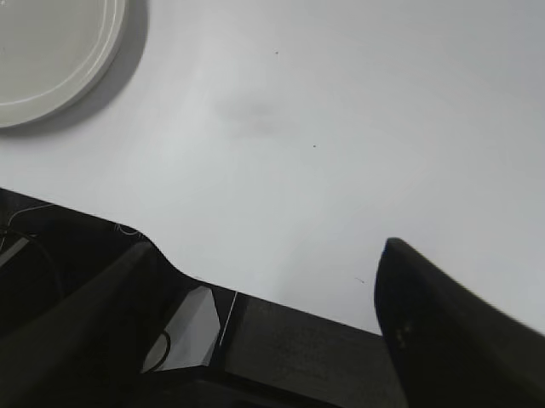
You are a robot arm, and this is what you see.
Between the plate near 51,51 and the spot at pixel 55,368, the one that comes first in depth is the spot at pixel 55,368.
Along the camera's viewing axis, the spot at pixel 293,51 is 32.2 cm out.
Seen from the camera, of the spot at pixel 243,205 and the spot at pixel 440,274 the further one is the spot at pixel 243,205.
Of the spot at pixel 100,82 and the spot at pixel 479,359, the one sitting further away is the spot at pixel 100,82.
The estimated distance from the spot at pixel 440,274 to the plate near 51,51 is 32.2 cm.
